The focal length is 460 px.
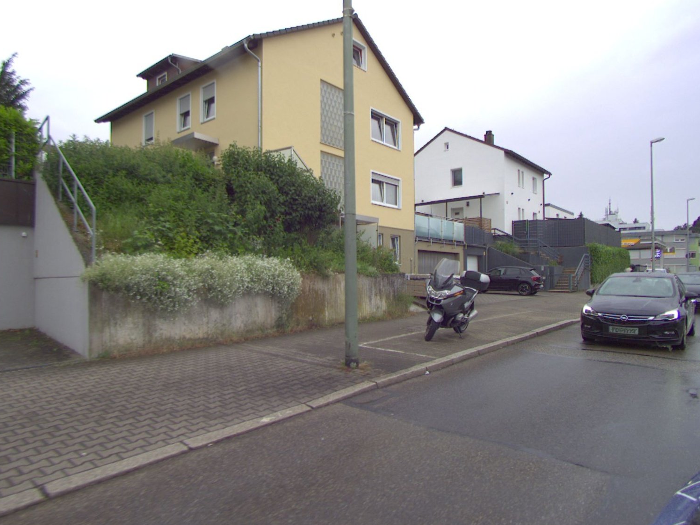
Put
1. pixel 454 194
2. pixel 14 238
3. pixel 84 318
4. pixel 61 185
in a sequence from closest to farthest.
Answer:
pixel 84 318, pixel 61 185, pixel 14 238, pixel 454 194

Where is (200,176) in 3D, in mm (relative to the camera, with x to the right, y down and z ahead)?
(-3630, -2003, 11008)

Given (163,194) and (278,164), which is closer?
(163,194)

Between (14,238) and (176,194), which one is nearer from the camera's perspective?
(176,194)

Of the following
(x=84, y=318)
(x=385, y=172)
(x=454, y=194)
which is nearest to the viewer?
(x=84, y=318)

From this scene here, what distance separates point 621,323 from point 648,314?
48 centimetres

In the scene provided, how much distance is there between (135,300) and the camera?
7273 mm

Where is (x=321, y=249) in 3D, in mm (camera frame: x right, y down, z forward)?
(-671, -295, 10977)

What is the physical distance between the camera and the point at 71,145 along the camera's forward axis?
9.57 m

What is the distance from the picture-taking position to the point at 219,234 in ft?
30.5

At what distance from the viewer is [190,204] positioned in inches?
385

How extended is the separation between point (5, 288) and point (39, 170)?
2.88 meters

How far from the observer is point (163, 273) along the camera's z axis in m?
7.46

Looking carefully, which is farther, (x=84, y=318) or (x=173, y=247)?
(x=173, y=247)

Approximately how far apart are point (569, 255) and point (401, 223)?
16.6 meters

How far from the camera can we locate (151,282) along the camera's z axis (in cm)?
734

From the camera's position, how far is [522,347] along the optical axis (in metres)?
8.91

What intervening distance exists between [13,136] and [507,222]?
30.0 m

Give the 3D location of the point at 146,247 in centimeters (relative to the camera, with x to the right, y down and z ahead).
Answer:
(-358, -26, 793)

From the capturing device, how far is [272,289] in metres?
9.51

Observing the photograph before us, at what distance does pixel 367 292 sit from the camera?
12.2 m

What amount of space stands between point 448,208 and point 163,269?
30907 millimetres

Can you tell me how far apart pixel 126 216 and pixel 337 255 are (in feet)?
17.8
